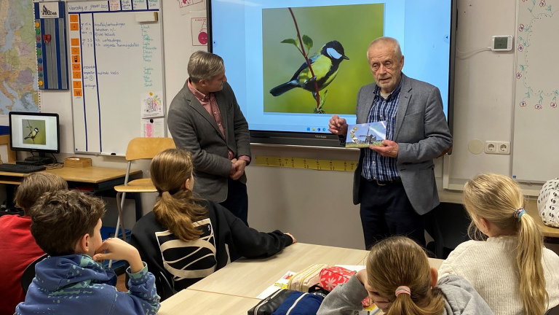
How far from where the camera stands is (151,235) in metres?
2.27

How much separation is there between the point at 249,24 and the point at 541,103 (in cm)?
203

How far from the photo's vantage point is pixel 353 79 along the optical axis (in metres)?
3.85

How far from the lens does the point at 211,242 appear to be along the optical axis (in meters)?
2.35

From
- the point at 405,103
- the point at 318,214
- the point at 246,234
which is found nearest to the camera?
the point at 246,234

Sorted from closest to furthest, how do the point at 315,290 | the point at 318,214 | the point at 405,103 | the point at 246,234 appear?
1. the point at 315,290
2. the point at 246,234
3. the point at 405,103
4. the point at 318,214

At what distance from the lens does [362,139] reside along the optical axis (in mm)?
3070

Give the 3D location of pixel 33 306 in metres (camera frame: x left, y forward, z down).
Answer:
(0.70, 1.60, 0.42)

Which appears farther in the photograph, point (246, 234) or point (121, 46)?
point (121, 46)

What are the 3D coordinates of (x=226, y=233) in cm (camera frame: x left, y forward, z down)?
(23, 243, 33)

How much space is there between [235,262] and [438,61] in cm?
191

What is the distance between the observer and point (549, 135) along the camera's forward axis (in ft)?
11.3

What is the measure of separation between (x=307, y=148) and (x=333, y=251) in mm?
1648

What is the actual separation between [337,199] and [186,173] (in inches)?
75.9

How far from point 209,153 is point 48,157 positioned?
2.41m

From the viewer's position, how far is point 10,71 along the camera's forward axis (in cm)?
533

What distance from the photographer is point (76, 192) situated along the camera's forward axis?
1.79 m

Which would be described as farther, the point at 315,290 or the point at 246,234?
the point at 246,234

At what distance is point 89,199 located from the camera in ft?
5.75

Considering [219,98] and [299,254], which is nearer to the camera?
[299,254]

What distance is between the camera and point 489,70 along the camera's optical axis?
353 cm

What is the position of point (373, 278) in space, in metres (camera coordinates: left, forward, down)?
(-0.24, 1.46, 0.31)

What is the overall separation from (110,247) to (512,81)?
2.72m
